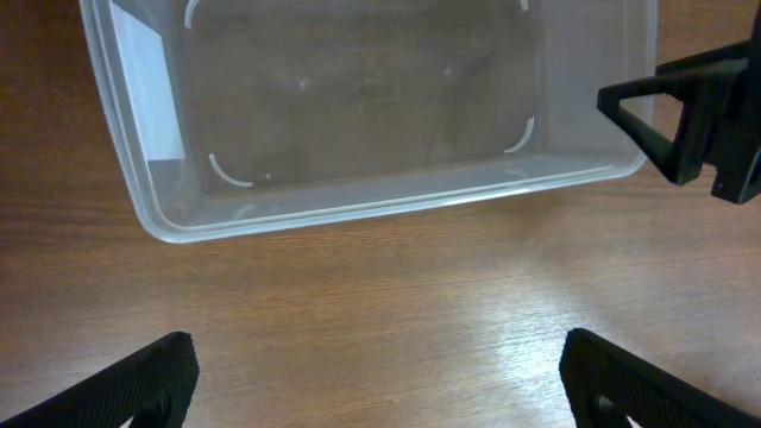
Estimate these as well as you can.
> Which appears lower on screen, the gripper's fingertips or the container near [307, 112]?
the gripper's fingertips
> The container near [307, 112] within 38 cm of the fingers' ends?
yes
